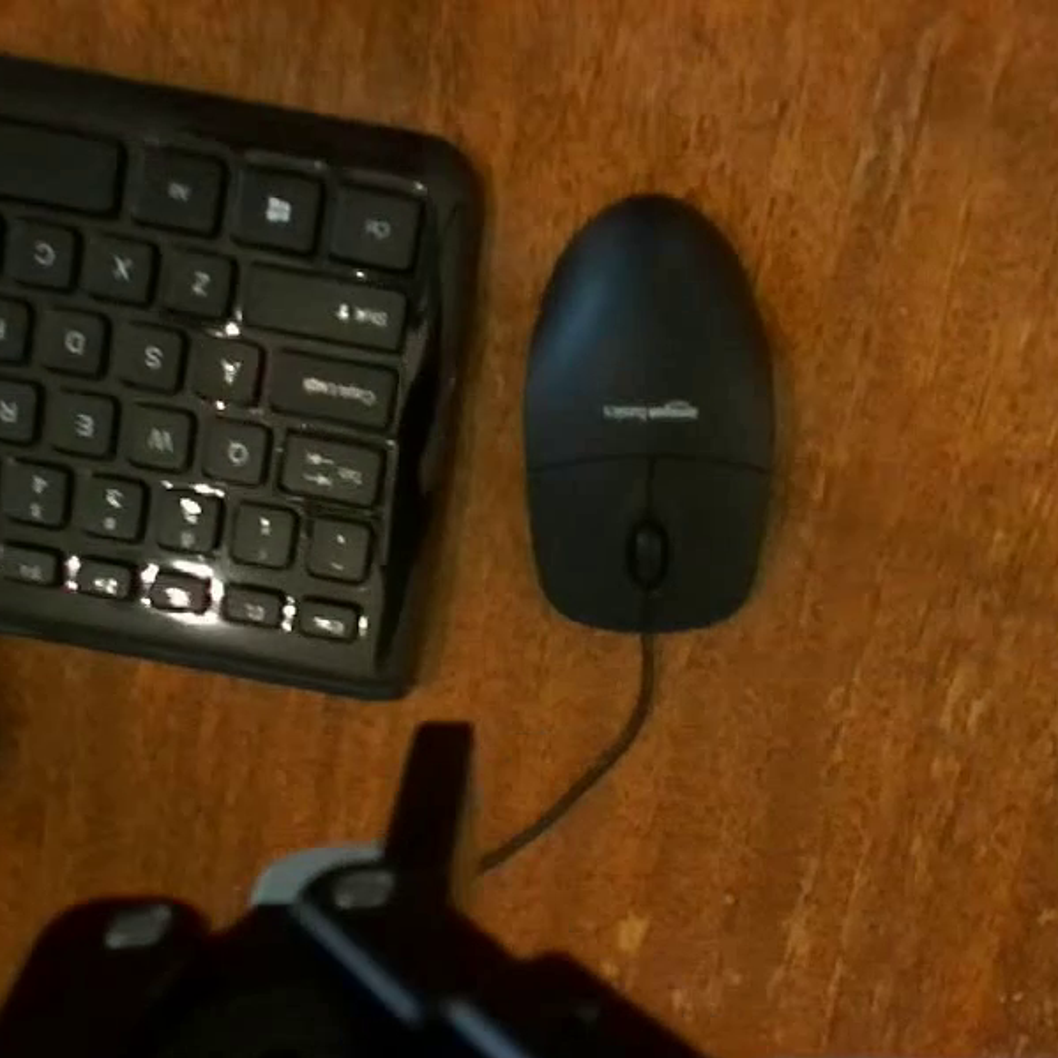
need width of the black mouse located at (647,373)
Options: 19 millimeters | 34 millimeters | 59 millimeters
59 millimeters
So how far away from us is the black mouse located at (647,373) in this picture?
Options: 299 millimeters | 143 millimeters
299 millimeters
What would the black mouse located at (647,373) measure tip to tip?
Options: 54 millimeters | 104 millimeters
104 millimeters
